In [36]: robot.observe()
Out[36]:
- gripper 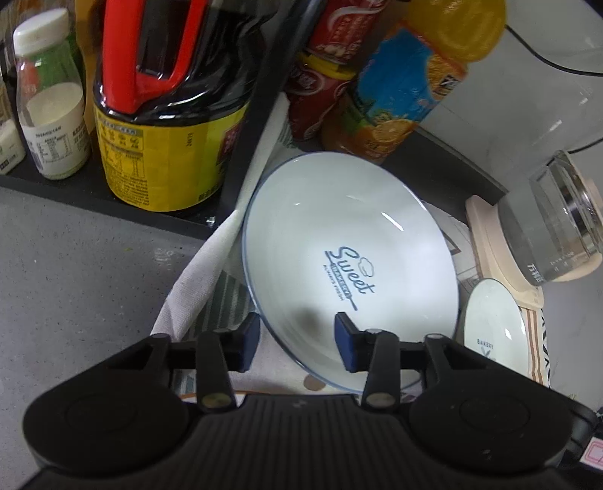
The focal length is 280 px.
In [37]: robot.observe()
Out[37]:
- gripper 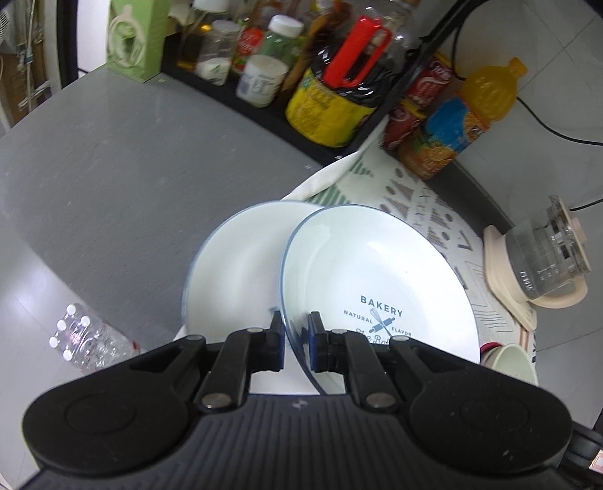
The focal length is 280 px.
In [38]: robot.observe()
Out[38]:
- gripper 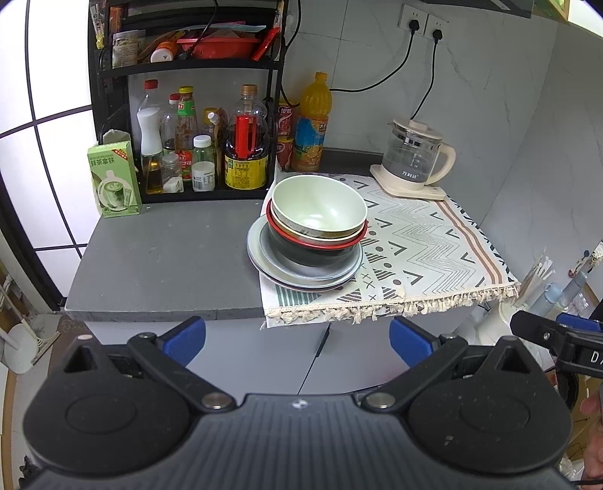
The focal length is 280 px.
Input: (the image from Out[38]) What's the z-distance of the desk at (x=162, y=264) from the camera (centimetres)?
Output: About 46.1 cm from the camera.
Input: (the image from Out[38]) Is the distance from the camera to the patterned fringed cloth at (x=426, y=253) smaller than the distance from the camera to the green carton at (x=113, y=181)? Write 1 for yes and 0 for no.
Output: 0
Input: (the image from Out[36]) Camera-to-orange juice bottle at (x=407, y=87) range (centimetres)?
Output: Close to 19.5 cm.
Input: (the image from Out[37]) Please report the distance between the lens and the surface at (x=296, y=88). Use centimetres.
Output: It's 33.5 cm away.
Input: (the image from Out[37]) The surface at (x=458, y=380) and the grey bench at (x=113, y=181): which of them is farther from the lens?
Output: That's the grey bench at (x=113, y=181).
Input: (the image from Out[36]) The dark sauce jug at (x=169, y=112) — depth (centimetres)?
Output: 10.8 cm.
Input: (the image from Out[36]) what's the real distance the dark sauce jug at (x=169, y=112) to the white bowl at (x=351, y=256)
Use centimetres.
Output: Somewhere around 18.4 cm.
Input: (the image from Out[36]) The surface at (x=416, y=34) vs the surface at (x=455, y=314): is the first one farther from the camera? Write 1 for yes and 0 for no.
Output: 0
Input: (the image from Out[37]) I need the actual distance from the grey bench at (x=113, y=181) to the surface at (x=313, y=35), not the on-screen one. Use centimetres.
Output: approx 28.7 cm
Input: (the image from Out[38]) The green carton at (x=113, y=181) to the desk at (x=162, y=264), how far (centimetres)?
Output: Around 21.7 cm.
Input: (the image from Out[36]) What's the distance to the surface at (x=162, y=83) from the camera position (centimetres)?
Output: About 10.1 cm.
